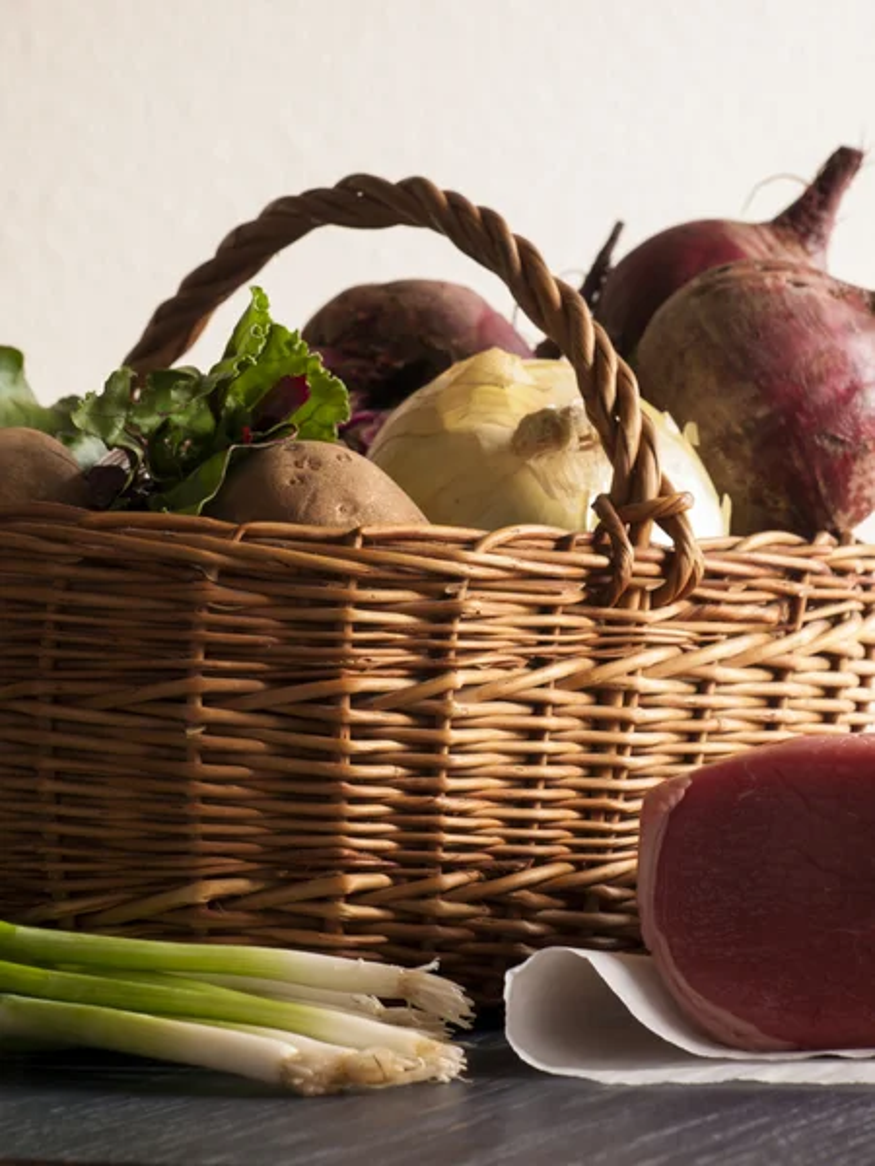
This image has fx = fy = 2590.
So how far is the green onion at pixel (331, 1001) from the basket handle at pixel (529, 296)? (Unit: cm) 20.7 cm.
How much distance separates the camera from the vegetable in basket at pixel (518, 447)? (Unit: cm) 78.5 cm.
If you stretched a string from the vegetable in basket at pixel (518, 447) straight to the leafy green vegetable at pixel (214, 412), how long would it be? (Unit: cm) 9.3 cm.
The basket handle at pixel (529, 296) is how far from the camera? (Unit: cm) 73.7 cm.
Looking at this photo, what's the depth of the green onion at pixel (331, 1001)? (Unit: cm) 68.8 cm.
